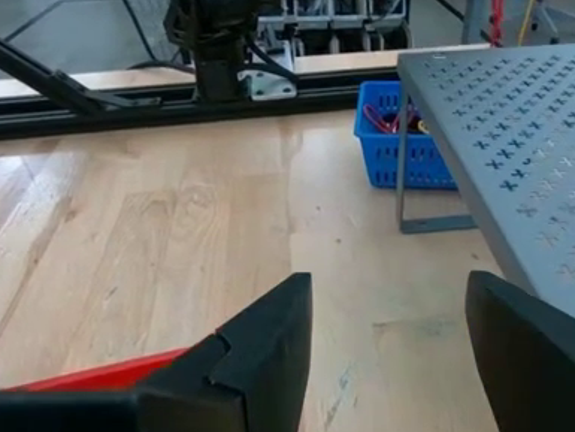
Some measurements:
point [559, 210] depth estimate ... 6.5 in.
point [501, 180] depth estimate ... 7.1 in.
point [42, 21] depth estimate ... 146.8 in.
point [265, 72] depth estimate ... 22.7 in.
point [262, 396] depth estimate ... 2.6 in.
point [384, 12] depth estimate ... 78.7 in.
